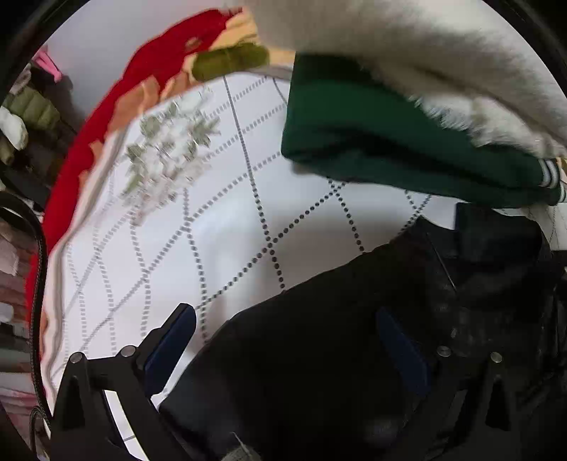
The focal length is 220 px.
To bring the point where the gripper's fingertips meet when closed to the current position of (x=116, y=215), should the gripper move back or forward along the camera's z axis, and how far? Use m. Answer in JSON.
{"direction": "forward", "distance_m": 0.038}

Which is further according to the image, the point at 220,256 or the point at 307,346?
the point at 220,256

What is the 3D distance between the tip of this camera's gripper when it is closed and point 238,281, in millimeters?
31

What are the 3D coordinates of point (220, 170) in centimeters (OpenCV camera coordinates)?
(-5.4, -5.4, 16.2)

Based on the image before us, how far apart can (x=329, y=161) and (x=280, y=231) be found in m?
0.061

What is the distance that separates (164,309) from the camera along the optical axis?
132mm

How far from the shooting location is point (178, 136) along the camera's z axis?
0.619 ft

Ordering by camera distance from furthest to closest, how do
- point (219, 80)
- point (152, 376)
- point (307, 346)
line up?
point (219, 80)
point (307, 346)
point (152, 376)

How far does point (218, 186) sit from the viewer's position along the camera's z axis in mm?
157

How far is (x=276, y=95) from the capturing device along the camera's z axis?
0.188m

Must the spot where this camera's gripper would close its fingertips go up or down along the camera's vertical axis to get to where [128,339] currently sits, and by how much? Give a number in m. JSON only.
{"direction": "down", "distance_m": 0.049}

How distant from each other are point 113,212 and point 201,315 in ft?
0.503

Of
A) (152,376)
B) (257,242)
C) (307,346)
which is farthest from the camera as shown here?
(257,242)

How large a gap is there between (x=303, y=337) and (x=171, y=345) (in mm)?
64

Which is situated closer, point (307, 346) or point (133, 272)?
point (307, 346)

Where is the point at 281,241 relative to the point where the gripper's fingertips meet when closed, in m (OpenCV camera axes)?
(-0.003, -0.032, 0.005)

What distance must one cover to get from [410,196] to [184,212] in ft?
0.553

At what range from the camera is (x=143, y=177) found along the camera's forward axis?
0.585ft

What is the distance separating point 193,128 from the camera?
0.189 metres

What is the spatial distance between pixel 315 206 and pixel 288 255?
3.6 cm

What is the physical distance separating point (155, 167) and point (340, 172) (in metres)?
0.175

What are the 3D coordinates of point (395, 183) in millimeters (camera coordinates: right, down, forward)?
(77, -38, 137)

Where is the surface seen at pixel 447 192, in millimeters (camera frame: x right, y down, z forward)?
(123, -35, 130)

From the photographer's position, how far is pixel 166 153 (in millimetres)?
183

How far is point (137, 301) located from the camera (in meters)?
0.136

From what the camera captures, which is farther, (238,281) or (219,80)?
(219,80)

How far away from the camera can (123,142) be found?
0.687 ft
